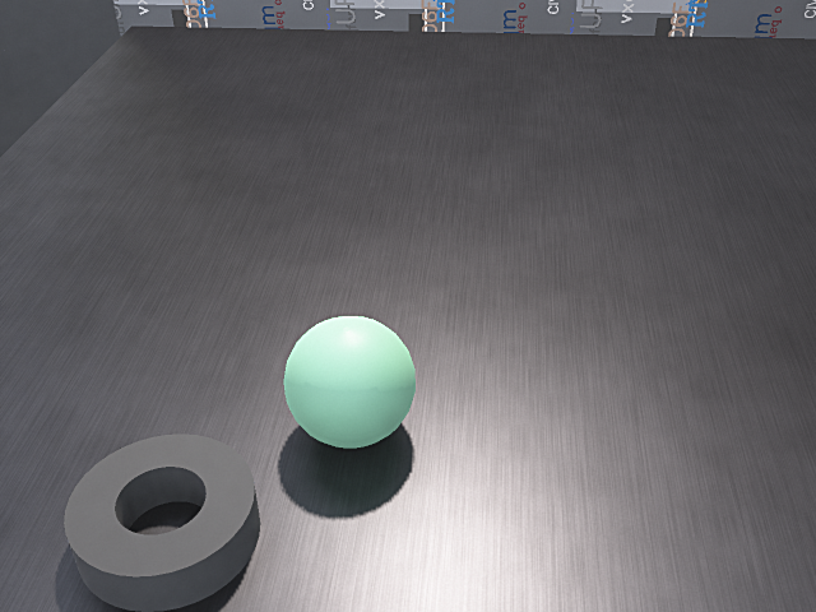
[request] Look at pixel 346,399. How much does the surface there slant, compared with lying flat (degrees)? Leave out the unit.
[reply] 64
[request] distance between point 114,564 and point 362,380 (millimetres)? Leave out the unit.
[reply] 106
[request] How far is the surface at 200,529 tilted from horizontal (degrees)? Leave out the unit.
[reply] 0
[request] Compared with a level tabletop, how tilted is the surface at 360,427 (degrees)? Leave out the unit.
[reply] 87
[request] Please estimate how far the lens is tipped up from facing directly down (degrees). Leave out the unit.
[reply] 54
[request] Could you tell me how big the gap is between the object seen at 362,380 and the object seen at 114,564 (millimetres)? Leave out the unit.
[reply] 26
